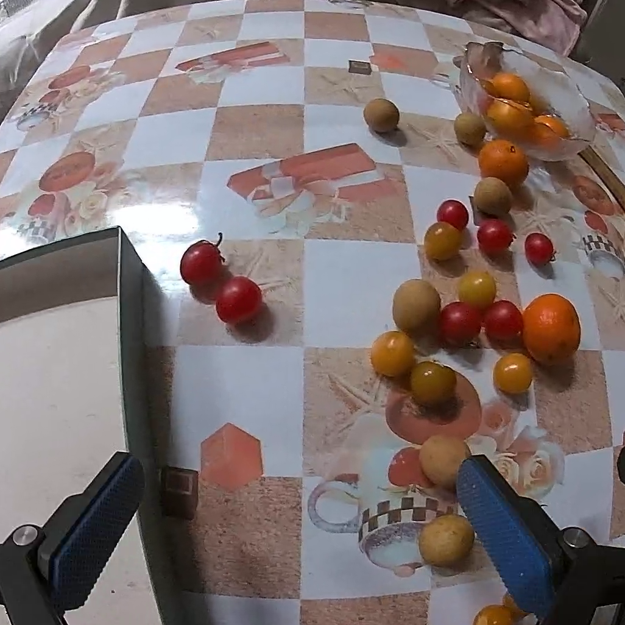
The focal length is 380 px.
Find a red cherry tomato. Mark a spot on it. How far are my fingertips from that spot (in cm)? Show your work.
Where the fingertips would meet: at (297, 446), depth ~ 13.1 cm
Red cherry tomato: at (239, 301), depth ~ 17.9 cm
Ahead = object depth - fingertip depth = 17.9 - 13.1 = 4.8 cm
Right of the fingertips ~ -2.8 cm
Down from the fingertips ~ -5.7 cm
Straight-line distance = sqrt(ahead**2 + right**2 + down**2) = sqrt(4.8**2 + (-2.8)**2 + (-5.7)**2) = 8.0 cm
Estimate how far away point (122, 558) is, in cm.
15.5
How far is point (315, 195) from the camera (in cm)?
21.7
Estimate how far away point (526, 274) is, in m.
0.20
